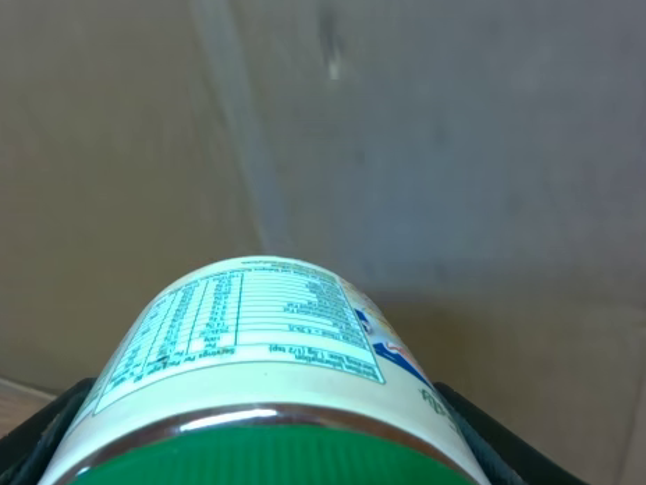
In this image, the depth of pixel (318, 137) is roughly 157 mm.
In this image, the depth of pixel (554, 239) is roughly 157 mm.
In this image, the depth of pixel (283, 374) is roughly 64 mm.
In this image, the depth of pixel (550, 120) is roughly 136 mm.
